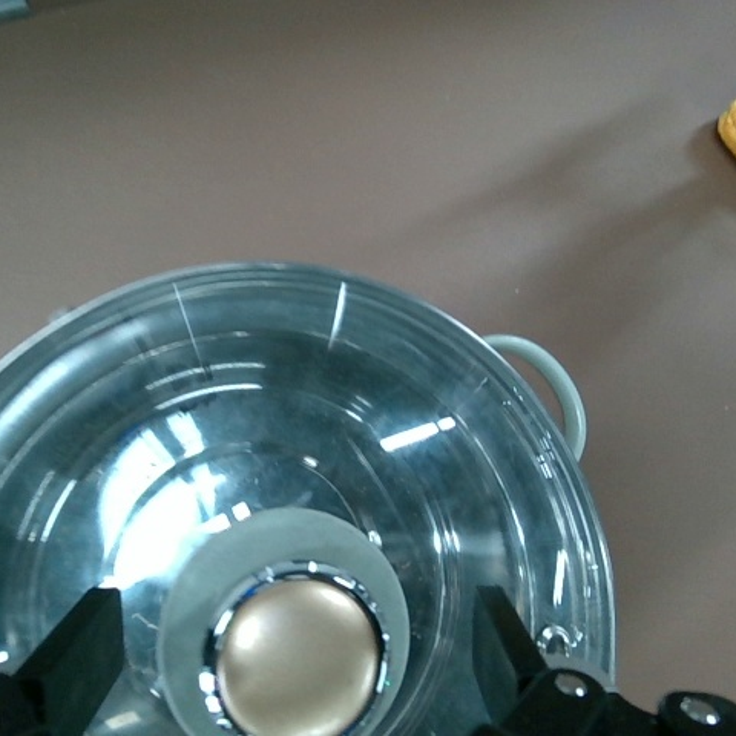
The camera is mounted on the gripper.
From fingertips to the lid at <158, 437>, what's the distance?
9.7 centimeters
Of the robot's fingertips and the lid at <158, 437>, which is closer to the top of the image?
the lid at <158, 437>
